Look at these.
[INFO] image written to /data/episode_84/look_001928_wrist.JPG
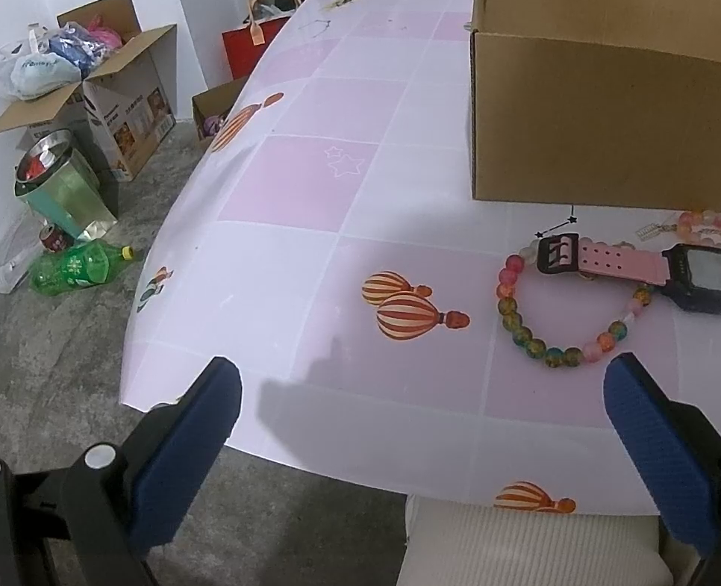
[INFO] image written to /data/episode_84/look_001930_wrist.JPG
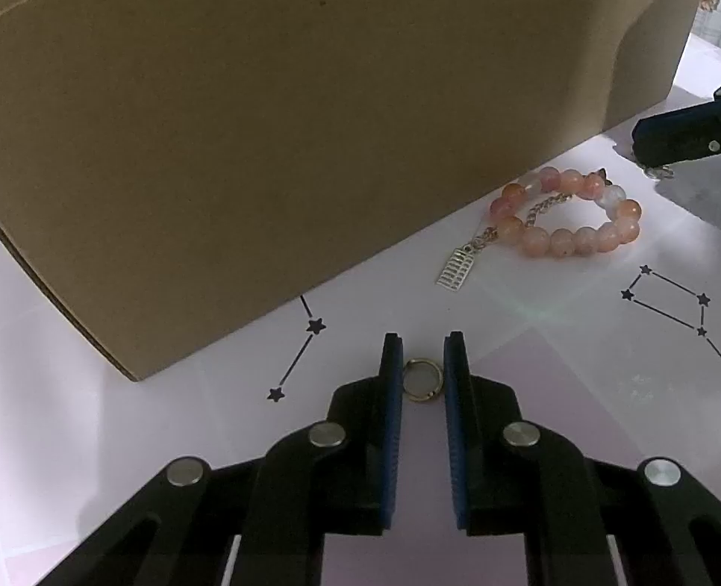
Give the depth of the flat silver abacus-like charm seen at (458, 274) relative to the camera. Roughly 5.9 in
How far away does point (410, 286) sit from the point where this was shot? Roughly 5.9 in
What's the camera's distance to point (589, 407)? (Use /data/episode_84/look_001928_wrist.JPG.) Roughly 7.5 in
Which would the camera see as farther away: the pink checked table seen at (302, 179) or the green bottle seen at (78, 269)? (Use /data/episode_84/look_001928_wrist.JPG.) The green bottle
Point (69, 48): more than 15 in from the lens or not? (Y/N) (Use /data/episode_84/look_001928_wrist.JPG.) Y
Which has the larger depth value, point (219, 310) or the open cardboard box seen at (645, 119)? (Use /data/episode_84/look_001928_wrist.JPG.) Point (219, 310)
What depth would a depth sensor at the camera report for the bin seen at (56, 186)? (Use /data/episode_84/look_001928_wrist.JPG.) Roughly 37.0 in
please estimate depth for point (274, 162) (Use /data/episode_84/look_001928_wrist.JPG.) Roughly 13.5 in
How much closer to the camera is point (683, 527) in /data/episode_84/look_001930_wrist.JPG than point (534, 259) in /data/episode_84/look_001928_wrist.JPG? 7.6 in
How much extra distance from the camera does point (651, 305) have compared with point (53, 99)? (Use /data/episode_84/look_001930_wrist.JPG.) Roughly 2.7 in
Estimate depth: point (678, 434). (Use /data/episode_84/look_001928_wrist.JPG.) Roughly 2.6 in
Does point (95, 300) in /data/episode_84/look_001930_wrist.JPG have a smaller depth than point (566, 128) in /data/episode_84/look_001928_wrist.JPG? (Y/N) Y
